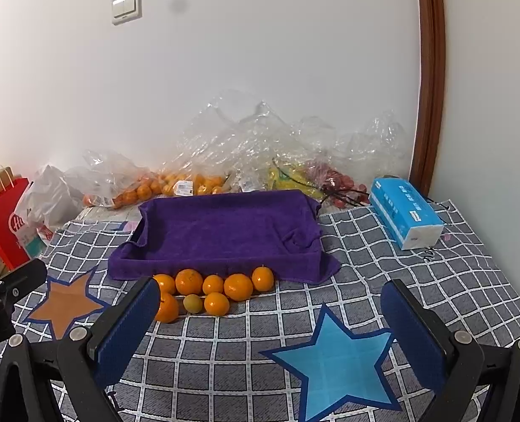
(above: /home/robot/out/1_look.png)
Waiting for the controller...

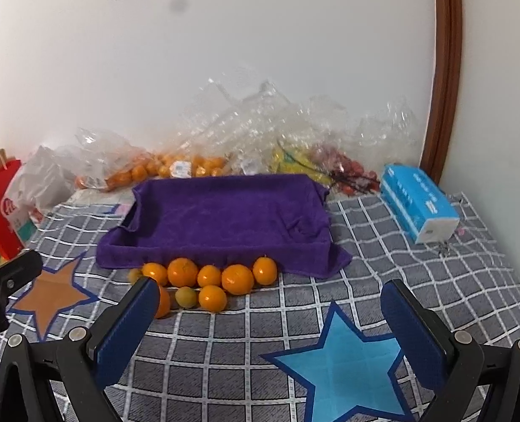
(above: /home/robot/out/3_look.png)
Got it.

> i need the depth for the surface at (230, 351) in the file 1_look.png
11.1 inches.
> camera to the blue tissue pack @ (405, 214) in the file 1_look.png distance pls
15.7 inches.
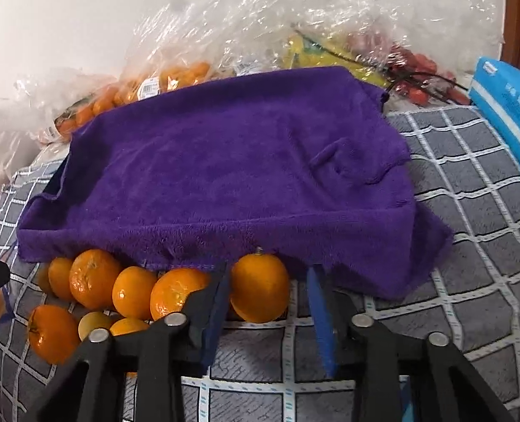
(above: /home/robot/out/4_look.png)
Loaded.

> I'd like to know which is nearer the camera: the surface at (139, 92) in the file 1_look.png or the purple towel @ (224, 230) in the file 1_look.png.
The purple towel @ (224, 230) in the file 1_look.png.
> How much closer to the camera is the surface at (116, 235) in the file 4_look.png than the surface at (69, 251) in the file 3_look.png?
9.3 inches.
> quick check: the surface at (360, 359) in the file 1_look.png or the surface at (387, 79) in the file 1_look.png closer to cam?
The surface at (360, 359) in the file 1_look.png.
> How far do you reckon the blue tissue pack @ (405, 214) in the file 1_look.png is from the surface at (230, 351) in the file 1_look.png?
13.8 inches.
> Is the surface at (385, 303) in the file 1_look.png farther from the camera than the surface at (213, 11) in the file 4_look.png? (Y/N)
N.
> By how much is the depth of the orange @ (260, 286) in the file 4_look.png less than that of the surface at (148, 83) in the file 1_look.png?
17.9 inches.
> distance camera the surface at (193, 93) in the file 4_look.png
10.9 inches.
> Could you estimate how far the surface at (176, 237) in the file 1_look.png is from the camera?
19.1 inches.
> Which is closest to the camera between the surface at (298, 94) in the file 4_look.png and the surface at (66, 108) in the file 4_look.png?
The surface at (298, 94) in the file 4_look.png.
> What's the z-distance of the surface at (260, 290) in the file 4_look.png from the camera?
4.5 inches.
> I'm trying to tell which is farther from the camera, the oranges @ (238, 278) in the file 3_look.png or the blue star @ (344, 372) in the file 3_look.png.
The oranges.
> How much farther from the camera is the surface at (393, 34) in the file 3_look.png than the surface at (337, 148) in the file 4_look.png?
10.6 inches.
